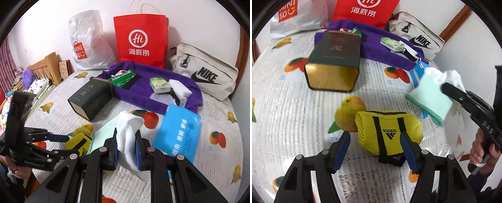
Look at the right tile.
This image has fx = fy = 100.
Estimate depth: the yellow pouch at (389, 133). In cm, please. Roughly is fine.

13 centimeters.

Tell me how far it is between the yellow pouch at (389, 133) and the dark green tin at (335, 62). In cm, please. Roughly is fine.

12 centimeters.

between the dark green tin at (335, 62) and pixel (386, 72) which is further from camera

Pixel (386, 72).

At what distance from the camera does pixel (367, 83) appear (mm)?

189 millimeters.

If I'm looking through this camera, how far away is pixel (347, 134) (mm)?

104 millimeters.

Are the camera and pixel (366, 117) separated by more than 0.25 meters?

No.

